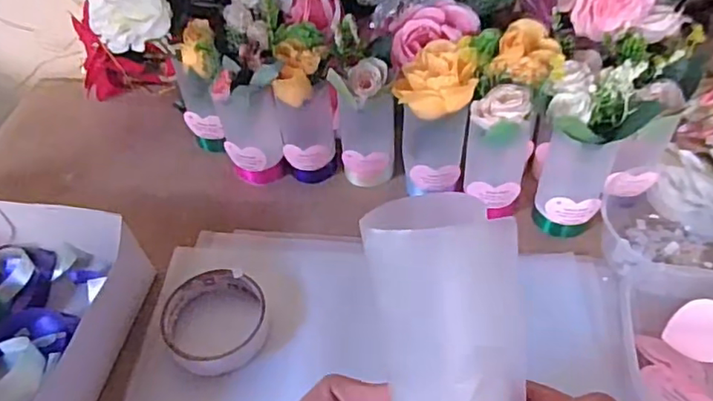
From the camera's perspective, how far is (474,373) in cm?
23.0

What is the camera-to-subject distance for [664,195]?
0.51m

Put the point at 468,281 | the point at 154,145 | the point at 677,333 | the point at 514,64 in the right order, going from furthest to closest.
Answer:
1. the point at 154,145
2. the point at 514,64
3. the point at 677,333
4. the point at 468,281

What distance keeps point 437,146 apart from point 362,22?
135 mm

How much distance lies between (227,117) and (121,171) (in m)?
0.17

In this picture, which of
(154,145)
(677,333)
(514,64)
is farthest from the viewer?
(154,145)

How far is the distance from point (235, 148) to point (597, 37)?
34.1 centimetres

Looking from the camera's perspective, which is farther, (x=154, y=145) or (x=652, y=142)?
(x=154, y=145)

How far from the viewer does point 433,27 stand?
1.613ft

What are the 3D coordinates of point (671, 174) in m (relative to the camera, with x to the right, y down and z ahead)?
(0.283, -0.024, 0.511)

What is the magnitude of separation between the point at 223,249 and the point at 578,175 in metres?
0.32

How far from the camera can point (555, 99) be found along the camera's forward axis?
433 mm

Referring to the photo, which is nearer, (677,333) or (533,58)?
(677,333)

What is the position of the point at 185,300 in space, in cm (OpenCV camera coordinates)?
(-14.0, 8.2, 46.4)

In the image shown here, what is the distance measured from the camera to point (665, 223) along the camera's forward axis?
0.51m

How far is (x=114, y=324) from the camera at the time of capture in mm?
430

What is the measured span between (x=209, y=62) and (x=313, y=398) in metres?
0.33

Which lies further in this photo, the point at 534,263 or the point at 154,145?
the point at 154,145

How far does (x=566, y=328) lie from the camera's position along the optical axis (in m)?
0.45

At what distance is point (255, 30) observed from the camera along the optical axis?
1.708 ft

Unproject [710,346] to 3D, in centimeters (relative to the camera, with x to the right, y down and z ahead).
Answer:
(25.8, 10.6, 41.3)

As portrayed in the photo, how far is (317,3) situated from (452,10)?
12.3 centimetres

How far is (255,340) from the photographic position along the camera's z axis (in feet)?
1.48
